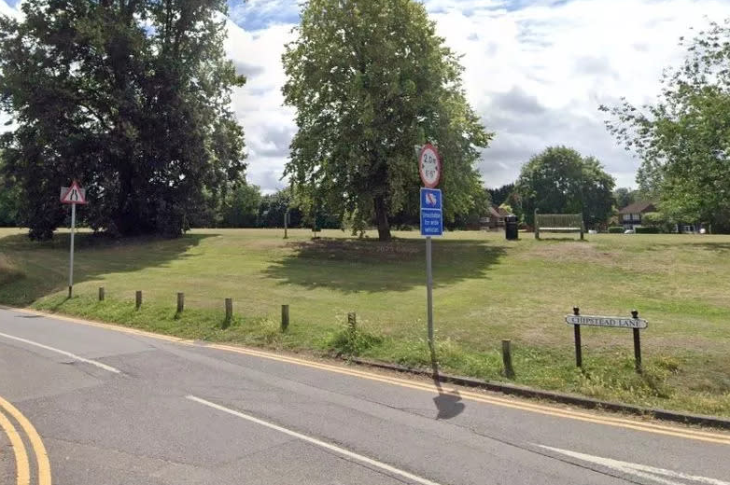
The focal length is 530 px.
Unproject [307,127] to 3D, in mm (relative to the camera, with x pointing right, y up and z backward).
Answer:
(-3278, 6588, -30348)

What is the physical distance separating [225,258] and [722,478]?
25161 millimetres

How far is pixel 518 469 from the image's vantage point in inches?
211

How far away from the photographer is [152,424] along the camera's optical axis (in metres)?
6.61

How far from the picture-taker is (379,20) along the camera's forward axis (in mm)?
28879

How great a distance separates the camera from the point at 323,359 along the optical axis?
1049cm

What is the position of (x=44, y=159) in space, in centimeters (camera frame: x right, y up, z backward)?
(-2002, 522, -3331)

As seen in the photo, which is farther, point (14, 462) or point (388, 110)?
point (388, 110)

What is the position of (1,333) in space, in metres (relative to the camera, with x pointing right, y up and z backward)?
(-8.92, -2.23, -13.10)

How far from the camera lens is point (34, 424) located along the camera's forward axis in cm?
665

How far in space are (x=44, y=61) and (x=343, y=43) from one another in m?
19.5

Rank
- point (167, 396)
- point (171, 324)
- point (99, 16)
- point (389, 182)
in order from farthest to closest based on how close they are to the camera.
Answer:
point (99, 16) → point (389, 182) → point (171, 324) → point (167, 396)

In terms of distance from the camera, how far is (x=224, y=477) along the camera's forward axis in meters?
5.13

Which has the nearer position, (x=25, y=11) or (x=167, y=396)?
(x=167, y=396)

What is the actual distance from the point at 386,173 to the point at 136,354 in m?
19.3

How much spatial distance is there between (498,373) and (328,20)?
2607 cm

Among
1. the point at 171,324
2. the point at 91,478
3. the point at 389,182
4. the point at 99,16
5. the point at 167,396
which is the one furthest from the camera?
the point at 99,16

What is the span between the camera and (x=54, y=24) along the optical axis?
33969 millimetres

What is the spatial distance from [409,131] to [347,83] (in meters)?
4.74

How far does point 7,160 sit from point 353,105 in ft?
80.7

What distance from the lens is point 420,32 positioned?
94.9ft

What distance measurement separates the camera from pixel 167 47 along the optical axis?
36727 millimetres
